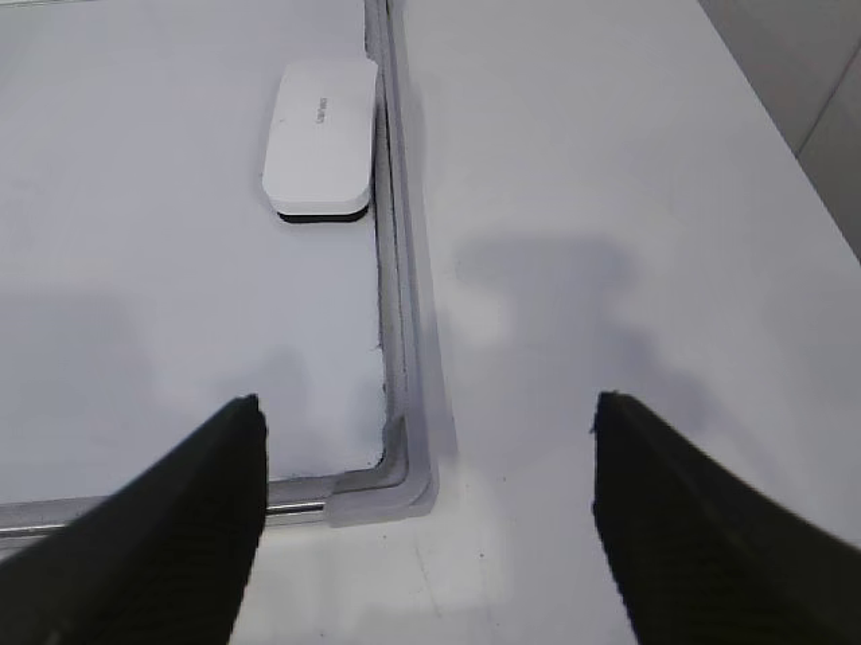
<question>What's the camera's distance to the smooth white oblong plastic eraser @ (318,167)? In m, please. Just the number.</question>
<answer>0.381</answer>
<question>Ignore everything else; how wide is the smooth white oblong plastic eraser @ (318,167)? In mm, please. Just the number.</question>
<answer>62</answer>
